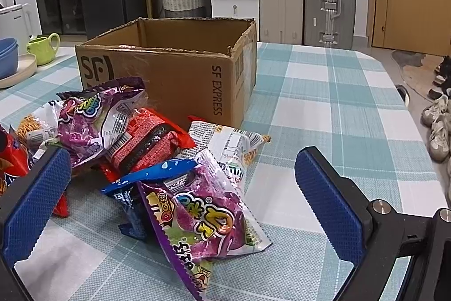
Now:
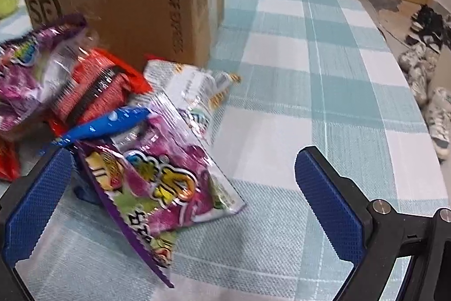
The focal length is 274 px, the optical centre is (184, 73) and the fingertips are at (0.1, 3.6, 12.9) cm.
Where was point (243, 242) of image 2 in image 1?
[268, 274]
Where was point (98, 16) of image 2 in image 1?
[147, 78]
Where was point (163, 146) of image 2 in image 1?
[208, 190]
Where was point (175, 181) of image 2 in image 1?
[216, 219]
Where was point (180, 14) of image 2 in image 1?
[221, 82]
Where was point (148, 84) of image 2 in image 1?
[192, 141]
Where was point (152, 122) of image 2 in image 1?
[198, 172]
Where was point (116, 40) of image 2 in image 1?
[162, 101]
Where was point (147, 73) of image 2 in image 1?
[191, 132]
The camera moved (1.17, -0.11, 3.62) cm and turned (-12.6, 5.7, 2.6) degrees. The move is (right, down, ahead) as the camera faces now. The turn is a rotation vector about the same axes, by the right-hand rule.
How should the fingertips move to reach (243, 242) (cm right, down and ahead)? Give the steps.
In image 1: (268, 274)
Lens distortion: too large to triangulate
Depth ≈ 13.9 cm
Right of the camera ≈ 3.6 cm
Down from the camera ≈ 10.2 cm
From the fingertips = (right, down, depth) - fingertips = (3.6, 10.2, 13.9) - (0.1, 3.6, 12.9) = (3.5, 6.6, 1.0) cm
Between the fingers? no
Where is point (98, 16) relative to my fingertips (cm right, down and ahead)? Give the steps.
In image 1: (147, 78)
Lens distortion: too large to triangulate
Depth ≈ 24.1 cm
Right of the camera ≈ -7.9 cm
Down from the camera ≈ -5.3 cm
From the fingertips = (right, down, depth) - fingertips = (-7.9, -5.3, 24.1) - (0.1, 3.6, 12.9) = (-8.0, -8.9, 11.2) cm
Between the fingers? no
